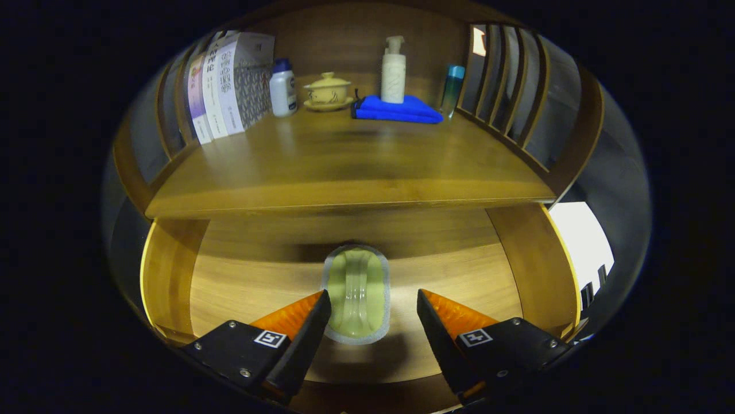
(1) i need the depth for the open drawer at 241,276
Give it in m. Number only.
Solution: 0.182
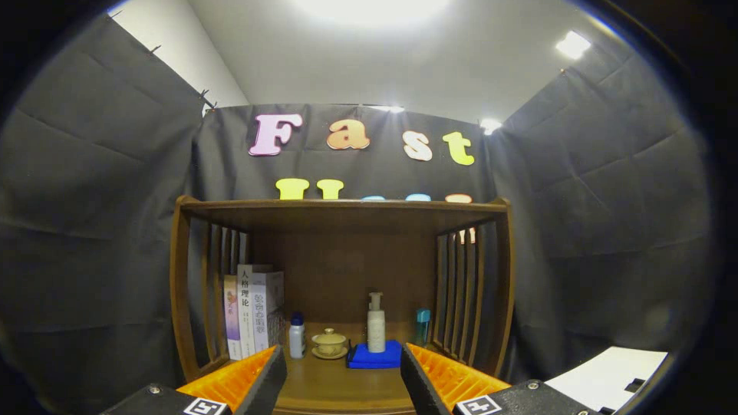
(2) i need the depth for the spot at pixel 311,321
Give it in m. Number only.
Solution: 0.599
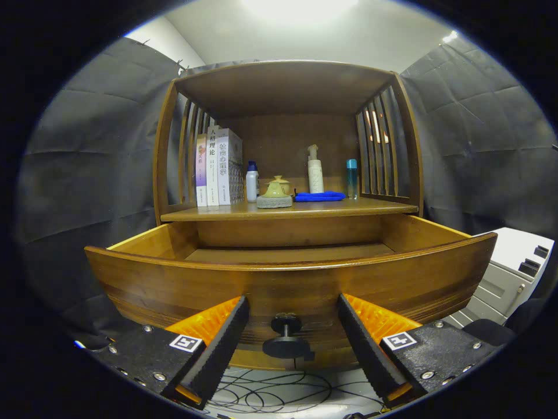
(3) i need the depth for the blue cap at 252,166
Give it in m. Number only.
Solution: 0.545
